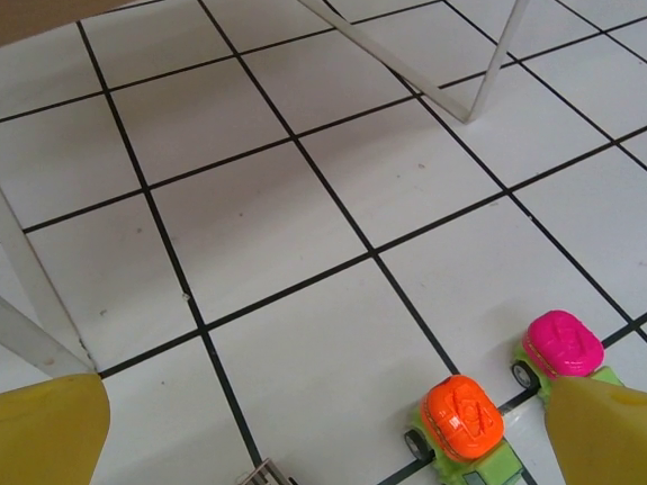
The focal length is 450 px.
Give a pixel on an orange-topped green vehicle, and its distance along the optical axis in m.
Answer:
(466,427), 0.169 m

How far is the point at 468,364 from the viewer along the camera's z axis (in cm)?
21.9

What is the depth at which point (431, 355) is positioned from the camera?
0.723 ft

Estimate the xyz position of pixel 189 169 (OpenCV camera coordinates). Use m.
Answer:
(-0.084, -0.046, 0.277)

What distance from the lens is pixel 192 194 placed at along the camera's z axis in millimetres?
267

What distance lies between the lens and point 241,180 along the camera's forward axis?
27.4cm

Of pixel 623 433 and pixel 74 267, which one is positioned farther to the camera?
pixel 74 267

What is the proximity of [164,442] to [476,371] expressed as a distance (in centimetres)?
14.7

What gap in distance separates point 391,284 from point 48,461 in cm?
18.5

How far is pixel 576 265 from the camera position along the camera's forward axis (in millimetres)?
253

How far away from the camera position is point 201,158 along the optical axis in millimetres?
283

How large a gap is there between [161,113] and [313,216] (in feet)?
0.444

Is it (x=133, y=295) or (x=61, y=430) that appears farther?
(x=133, y=295)

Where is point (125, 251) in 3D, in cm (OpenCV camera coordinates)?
(-10.9, 0.5, 24.3)

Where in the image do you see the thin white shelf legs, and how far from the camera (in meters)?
(36, 283), 0.230 meters

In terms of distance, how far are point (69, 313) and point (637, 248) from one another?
1.040ft

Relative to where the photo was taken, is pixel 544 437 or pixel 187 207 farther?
pixel 187 207

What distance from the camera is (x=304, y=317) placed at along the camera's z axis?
8.97 inches

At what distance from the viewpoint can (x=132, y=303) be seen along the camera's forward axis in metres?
0.227

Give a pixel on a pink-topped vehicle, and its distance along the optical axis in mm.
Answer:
[563, 346], 190 mm
